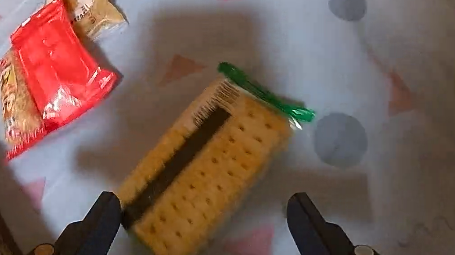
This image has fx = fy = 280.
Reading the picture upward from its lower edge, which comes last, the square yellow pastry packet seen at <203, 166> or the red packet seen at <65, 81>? the red packet
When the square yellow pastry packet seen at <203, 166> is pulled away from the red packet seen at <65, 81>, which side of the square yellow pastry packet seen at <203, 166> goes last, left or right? left
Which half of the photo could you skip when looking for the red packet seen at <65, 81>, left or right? right
